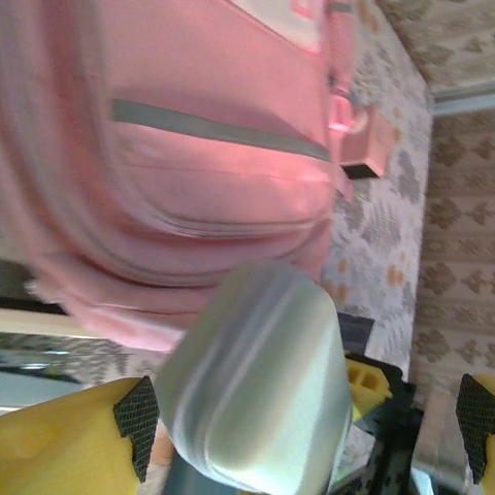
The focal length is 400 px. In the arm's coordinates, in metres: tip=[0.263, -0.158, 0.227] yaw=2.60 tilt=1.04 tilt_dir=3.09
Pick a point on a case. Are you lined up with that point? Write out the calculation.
Case: pixel (256, 383)
Where the gripper would land if lowered straight down: (5, 317)
Error right in the image ≈ 0.021 m
Error up in the image ≈ -0.010 m
Image right, in the arm's axes = (cos(yaw), sin(yaw)) = (cos(2.60), sin(2.60)) = (-0.857, 0.516)
Image up, in the arm's axes = (-sin(yaw), cos(yaw)) = (-0.516, -0.857)
Move = error right * image right + error up * image up = 0.021 * (-0.857, 0.516) + (-0.010) * (-0.516, -0.857) = (-0.013, 0.019) m
Goal = tip + move = (0.263, -0.158) + (-0.013, 0.019) = (0.250, -0.139) m
Distance to move = sqrt((-0.013)^2 + 0.019^2) = 0.023 m
Lined up (within 0.02 m)? 0.023 >= 0.02, so no
